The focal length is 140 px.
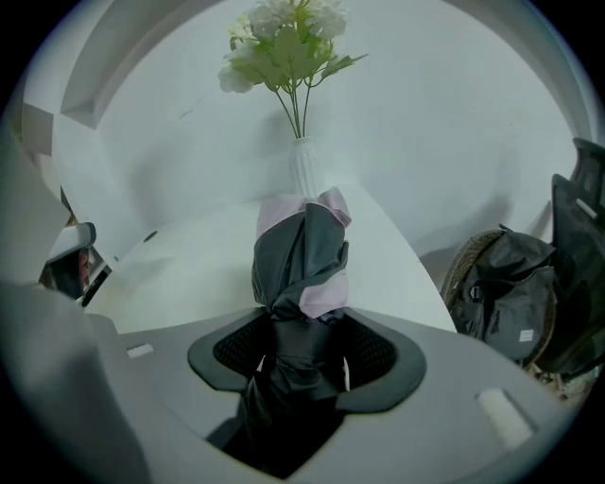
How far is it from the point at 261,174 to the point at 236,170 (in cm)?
6.7

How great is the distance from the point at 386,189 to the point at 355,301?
32.6cm

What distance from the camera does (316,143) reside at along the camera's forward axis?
28.0cm

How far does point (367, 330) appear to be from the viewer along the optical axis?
0.072 metres

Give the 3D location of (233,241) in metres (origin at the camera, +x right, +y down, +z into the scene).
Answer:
(-0.123, 0.002, 0.235)

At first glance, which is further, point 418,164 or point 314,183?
point 418,164

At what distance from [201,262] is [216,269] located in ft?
0.154

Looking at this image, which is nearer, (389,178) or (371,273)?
(371,273)

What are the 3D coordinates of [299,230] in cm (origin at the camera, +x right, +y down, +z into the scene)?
(-0.4, -0.8, 10.9)

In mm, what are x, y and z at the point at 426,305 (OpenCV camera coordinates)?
(116, 62, 103)

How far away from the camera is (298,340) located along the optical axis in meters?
0.080

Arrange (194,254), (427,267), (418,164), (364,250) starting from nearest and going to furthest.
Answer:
(364,250), (194,254), (418,164), (427,267)

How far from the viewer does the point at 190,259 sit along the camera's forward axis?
0.219 meters

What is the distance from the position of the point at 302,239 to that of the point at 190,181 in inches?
17.40

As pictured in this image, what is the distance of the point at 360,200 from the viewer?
0.268m

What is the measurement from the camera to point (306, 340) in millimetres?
80

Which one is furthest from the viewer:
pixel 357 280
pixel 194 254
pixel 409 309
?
pixel 194 254

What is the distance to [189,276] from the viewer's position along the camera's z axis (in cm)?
18.6

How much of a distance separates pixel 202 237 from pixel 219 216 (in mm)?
83

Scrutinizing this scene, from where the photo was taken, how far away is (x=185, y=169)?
0.315m

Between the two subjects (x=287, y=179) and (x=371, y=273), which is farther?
(x=287, y=179)

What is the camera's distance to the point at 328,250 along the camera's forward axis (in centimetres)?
10.5

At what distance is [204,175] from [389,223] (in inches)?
17.94
